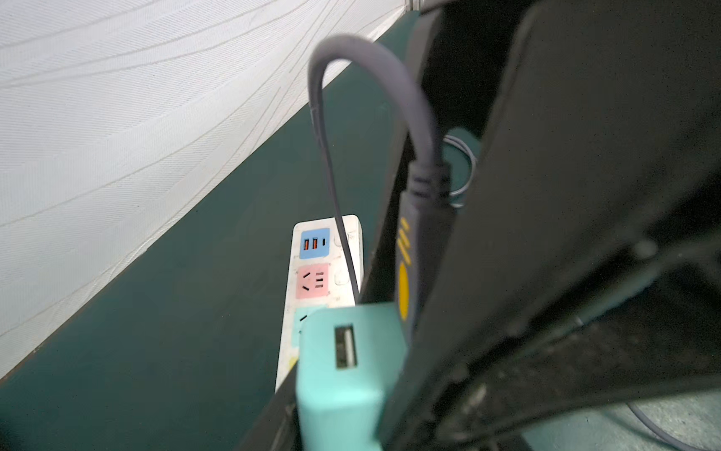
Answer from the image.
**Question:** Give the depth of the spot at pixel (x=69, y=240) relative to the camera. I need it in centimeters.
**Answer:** 35.1

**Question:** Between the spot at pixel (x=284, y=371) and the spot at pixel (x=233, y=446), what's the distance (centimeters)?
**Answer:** 7.8

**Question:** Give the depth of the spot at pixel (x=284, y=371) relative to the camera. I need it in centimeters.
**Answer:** 25.7

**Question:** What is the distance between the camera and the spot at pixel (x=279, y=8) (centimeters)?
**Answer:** 43.4

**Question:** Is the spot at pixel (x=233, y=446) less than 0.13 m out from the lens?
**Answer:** No.

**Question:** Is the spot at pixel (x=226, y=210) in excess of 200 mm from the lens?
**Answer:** Yes.

